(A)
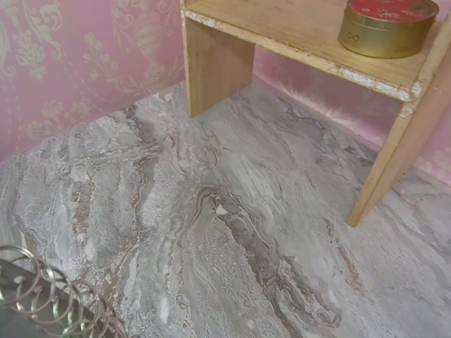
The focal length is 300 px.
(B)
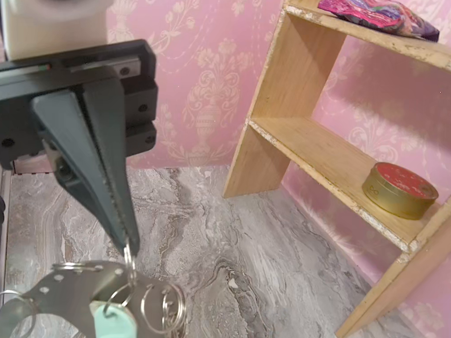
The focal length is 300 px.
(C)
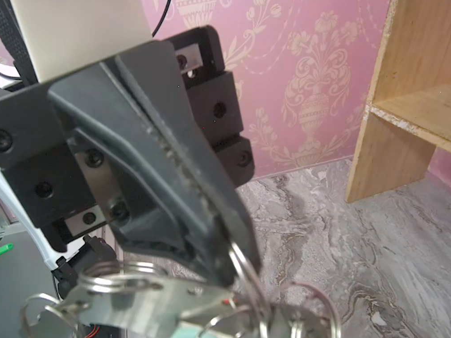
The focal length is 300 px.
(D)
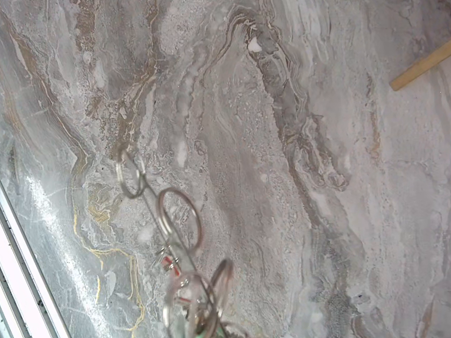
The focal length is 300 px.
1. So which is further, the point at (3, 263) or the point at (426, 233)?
Looks like the point at (426, 233).
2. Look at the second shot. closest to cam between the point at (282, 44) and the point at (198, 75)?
The closer one is the point at (282, 44).
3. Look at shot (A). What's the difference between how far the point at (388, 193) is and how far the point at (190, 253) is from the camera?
Estimated 9.7 centimeters.
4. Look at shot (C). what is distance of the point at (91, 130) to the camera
I'd say 8.1 centimeters.
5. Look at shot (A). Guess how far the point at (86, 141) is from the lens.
I'd estimate 62.5 centimeters.
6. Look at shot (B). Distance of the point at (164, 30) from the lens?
71.5 centimeters from the camera.
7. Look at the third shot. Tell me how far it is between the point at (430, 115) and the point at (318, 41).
It comes to 29.3 centimeters.
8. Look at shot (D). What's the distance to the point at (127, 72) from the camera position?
41.1 centimeters.
